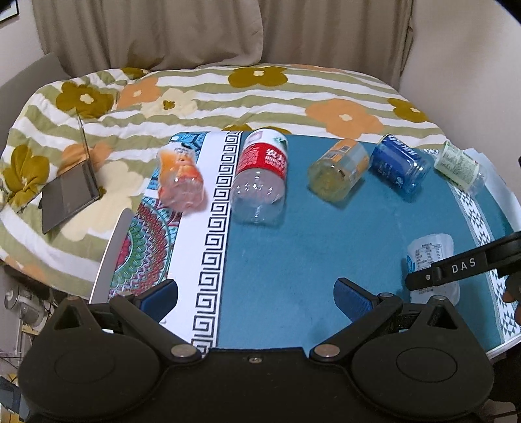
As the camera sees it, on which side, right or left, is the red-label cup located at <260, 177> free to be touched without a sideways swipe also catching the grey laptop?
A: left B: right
B: right
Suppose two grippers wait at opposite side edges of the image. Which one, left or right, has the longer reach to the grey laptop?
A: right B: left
A: right
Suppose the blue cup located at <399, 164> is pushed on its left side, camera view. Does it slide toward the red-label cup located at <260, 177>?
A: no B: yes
A: no
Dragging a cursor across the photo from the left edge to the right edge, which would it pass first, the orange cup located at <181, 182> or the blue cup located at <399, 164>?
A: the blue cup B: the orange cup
B: the orange cup
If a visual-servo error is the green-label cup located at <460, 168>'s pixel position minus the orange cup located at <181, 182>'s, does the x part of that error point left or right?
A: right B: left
A: right
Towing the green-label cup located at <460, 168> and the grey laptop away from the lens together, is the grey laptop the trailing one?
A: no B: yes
A: no
